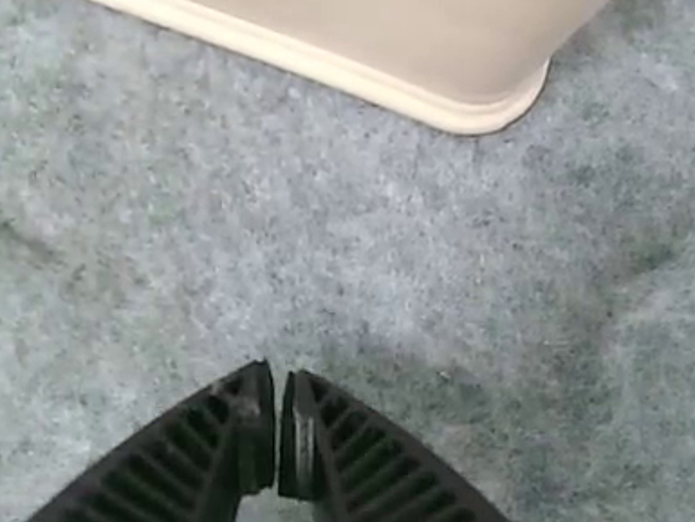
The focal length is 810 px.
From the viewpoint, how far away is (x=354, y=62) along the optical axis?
0.172 meters

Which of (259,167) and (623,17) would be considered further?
(623,17)

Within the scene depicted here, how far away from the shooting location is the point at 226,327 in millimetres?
155

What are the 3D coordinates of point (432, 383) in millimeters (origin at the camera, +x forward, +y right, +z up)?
(159, 17, -24)

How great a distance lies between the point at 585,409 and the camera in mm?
163

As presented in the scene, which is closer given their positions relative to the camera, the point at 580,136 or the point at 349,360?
the point at 349,360

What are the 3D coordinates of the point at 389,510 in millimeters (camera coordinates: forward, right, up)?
(99, 5, -30)

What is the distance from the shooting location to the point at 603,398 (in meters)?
0.164

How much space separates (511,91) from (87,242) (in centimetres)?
9.1

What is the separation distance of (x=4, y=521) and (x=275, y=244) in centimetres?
6.9

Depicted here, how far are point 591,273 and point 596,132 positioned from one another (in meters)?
0.032

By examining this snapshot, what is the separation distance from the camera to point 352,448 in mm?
111

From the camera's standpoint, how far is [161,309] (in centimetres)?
15.3

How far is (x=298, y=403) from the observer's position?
123 millimetres

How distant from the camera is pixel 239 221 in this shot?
0.161m

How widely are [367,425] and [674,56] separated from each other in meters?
0.122

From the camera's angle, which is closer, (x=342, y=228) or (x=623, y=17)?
(x=342, y=228)

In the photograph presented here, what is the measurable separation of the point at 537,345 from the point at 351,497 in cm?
7.4

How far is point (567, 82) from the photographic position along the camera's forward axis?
0.180 m

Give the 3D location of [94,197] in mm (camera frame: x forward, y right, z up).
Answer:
(156, -49, 12)

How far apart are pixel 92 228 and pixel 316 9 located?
0.060 m
